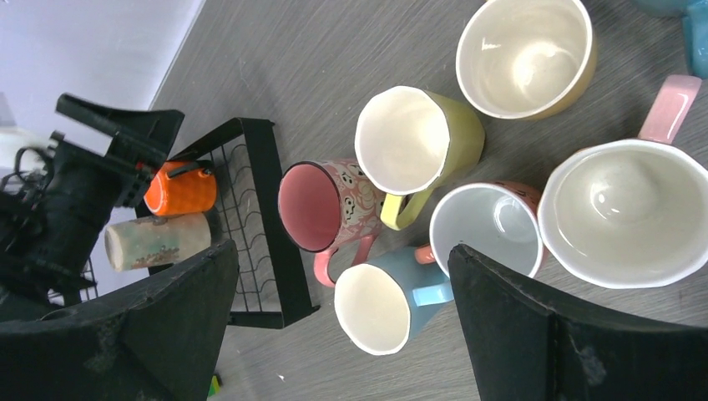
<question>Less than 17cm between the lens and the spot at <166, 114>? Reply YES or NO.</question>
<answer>NO.</answer>
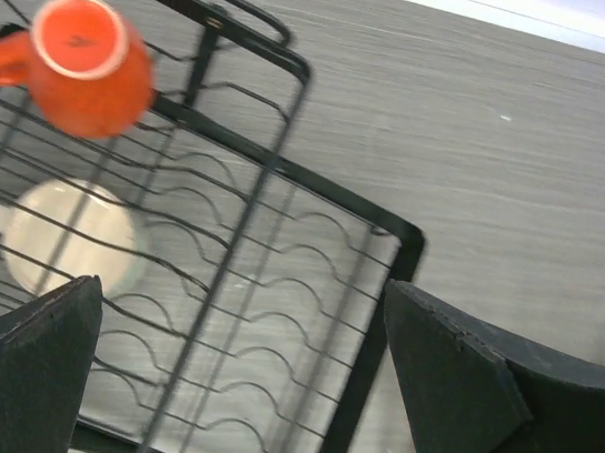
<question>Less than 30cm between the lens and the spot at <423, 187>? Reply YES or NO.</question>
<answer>NO.</answer>
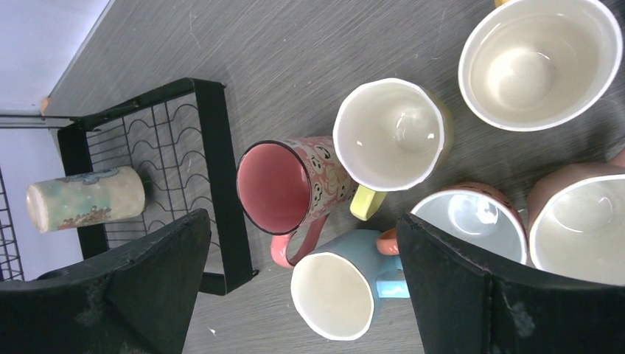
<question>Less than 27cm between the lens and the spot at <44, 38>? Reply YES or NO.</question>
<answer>NO.</answer>
